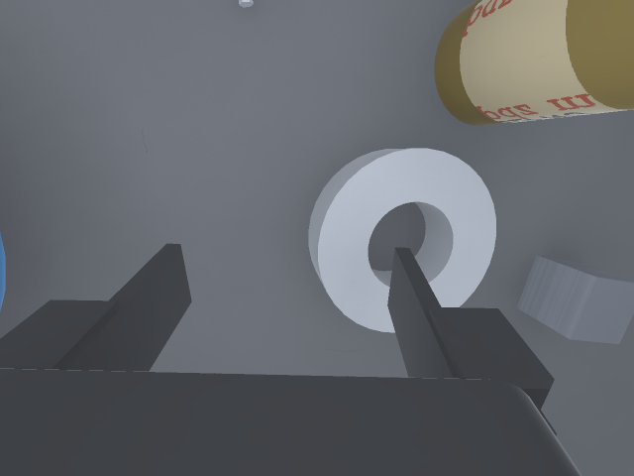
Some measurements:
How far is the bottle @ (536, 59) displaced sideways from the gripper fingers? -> 62 millimetres to the right
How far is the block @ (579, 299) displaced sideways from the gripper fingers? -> 112 millimetres to the right
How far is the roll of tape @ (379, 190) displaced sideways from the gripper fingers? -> 29 millimetres to the right
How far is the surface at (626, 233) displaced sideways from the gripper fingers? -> 157 millimetres to the right
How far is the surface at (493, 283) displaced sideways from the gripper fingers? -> 89 millimetres to the right
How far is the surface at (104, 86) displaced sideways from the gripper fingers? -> 56 millimetres to the left
